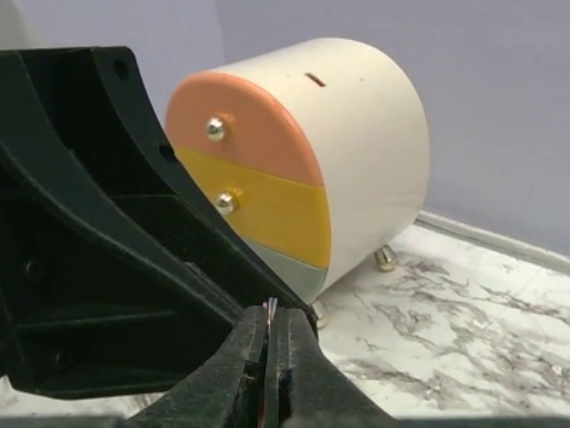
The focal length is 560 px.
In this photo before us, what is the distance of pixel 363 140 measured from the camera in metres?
0.502

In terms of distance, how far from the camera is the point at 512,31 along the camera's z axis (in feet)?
1.930

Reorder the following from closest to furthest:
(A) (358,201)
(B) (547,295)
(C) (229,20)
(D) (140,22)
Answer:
(A) (358,201) < (B) (547,295) < (D) (140,22) < (C) (229,20)

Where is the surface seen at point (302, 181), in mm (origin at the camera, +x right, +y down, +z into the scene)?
(15, -27, 472)

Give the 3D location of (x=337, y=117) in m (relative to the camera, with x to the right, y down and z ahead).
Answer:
(0.046, -0.083, 0.487)

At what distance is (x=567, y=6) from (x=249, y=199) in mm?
358

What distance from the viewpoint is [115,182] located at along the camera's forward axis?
188mm

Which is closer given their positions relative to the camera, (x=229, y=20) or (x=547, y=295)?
(x=547, y=295)

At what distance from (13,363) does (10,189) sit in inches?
2.08

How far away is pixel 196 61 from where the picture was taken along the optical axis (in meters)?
0.894

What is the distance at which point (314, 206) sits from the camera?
47.5 centimetres

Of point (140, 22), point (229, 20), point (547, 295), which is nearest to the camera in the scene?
point (547, 295)

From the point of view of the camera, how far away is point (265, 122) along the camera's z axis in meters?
0.478

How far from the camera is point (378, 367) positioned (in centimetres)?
51.6

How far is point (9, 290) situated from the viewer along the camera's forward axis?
6.27 inches

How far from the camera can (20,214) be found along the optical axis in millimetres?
162

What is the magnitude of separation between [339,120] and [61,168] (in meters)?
0.354

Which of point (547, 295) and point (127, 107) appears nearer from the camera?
point (127, 107)

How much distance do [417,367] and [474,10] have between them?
1.254ft

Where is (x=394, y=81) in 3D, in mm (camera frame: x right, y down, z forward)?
(106, -127, 547)

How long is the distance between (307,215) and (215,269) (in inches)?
12.06

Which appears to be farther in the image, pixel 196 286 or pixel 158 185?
pixel 158 185

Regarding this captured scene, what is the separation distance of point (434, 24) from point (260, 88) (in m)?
0.281
